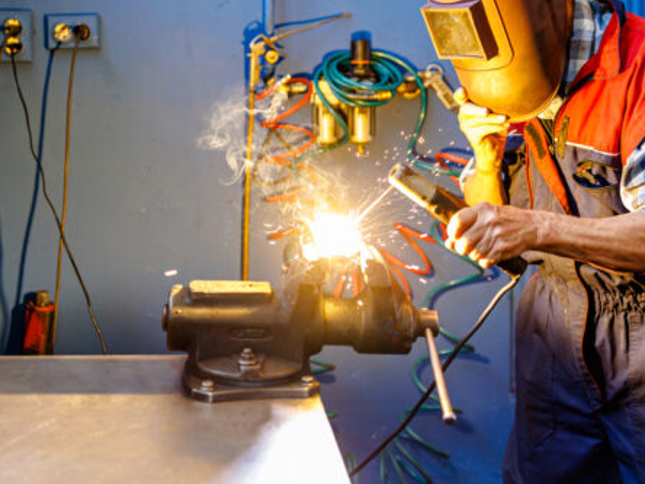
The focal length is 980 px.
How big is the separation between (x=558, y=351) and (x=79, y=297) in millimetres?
1377

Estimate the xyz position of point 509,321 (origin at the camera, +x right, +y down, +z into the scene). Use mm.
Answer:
(510, 219, 2659)

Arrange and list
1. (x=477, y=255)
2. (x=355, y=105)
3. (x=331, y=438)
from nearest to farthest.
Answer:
(x=331, y=438), (x=477, y=255), (x=355, y=105)

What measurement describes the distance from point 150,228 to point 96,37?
515 mm

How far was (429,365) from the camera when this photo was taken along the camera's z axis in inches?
106

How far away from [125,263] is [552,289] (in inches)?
49.2

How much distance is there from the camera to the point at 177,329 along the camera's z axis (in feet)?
5.39

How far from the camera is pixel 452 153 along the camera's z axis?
2.63m

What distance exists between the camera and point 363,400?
268 cm

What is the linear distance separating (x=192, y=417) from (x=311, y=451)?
0.79ft

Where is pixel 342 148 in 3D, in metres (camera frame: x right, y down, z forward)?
(0.05, -0.25, 2.62)

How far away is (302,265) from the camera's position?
174 cm

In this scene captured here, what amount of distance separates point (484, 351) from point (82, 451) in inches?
59.7

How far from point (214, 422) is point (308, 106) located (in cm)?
130

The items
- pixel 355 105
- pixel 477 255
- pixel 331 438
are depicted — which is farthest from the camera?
pixel 355 105

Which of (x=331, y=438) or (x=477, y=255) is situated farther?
(x=477, y=255)

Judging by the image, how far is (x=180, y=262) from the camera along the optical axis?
2657mm

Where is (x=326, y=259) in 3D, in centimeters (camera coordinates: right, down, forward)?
(1, 3, 173)

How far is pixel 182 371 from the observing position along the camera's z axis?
1.74 m

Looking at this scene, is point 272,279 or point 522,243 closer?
point 522,243

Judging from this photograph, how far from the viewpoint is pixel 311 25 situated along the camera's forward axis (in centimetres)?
258

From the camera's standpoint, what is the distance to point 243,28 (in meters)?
2.59

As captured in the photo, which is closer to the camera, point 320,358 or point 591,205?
point 591,205
